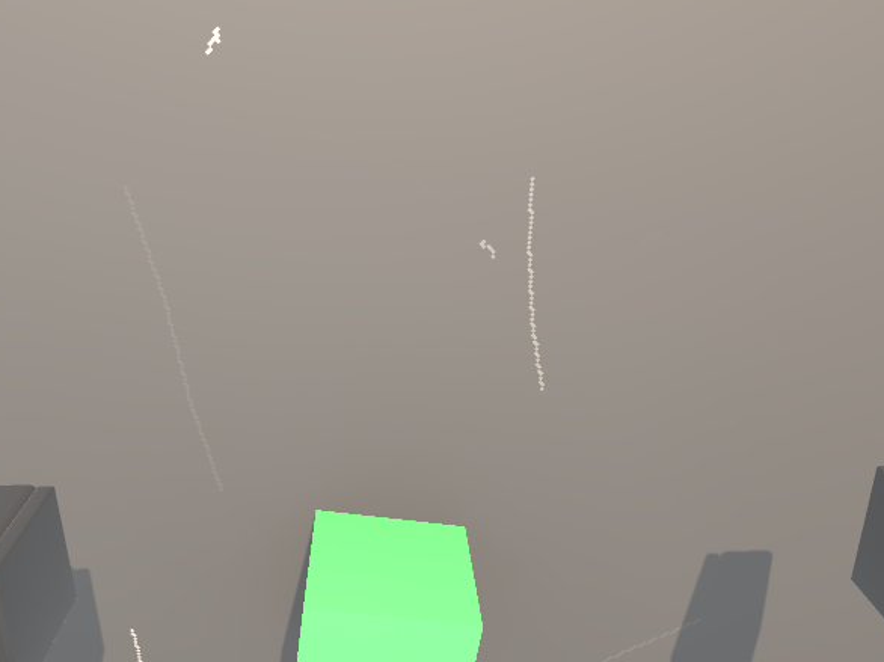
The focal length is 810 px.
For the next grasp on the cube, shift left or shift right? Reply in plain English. Left!
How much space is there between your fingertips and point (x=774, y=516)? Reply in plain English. The fingertips are 2.7 inches from point (x=774, y=516).
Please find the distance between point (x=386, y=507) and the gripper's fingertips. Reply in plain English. I estimate 1.4 inches.
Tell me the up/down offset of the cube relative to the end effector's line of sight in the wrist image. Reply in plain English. I'd say 0.7 inches down.
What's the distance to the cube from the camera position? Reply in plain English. Close to 4.7 inches.
